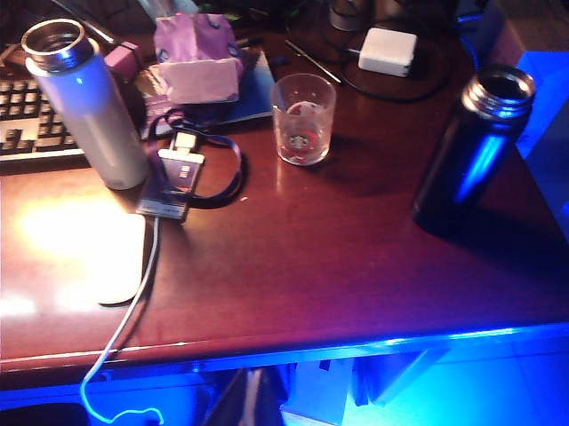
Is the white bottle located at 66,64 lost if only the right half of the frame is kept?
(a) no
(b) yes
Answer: b
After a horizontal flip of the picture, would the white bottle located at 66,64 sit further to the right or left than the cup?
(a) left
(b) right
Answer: b
